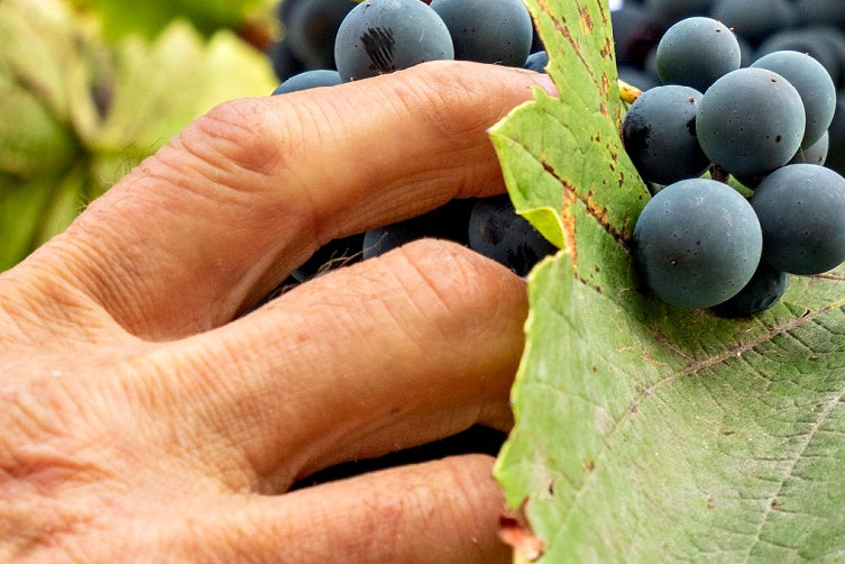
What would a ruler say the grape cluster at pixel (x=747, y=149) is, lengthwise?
3.8 cm
